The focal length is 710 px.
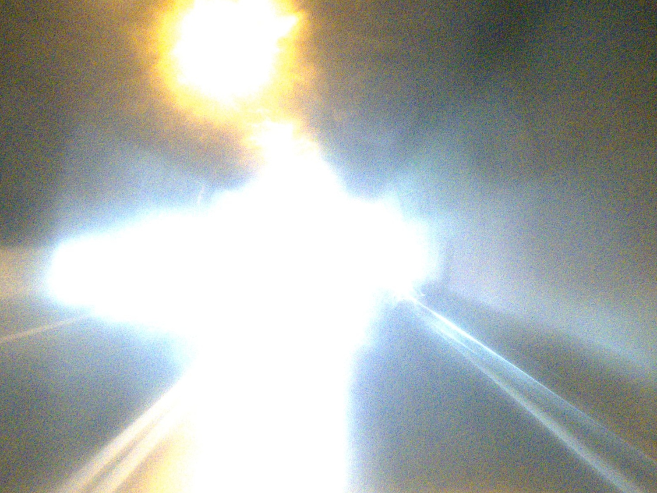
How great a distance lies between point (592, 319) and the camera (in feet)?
31.9

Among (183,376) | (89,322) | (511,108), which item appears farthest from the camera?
(89,322)

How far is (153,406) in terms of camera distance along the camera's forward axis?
7079 millimetres

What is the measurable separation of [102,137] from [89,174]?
1.07m

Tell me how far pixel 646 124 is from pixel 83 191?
47.7 feet

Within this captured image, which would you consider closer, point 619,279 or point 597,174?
point 619,279

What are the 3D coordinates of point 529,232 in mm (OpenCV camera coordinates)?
(3813, -245, 13269)

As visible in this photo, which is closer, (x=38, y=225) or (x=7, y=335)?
(x=7, y=335)

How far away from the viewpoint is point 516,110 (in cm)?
1301

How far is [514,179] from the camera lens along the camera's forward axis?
1431cm

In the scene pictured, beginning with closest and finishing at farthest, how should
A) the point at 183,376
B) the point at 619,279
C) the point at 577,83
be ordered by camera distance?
the point at 183,376 → the point at 619,279 → the point at 577,83

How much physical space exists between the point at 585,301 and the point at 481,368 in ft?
7.14

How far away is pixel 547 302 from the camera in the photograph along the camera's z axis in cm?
1170

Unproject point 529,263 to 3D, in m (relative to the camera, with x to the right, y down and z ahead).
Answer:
(3.78, 0.30, 13.19)

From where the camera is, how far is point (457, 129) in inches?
714

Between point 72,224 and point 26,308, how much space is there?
2.55m

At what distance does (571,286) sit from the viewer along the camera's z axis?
10.7 metres

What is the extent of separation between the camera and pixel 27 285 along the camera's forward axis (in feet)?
55.8

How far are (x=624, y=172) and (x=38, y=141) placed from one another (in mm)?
14762

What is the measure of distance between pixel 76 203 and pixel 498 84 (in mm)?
11316

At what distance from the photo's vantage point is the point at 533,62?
1.11 m

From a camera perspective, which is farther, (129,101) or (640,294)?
(129,101)

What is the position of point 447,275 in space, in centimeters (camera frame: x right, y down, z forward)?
(401, 94, 2375)
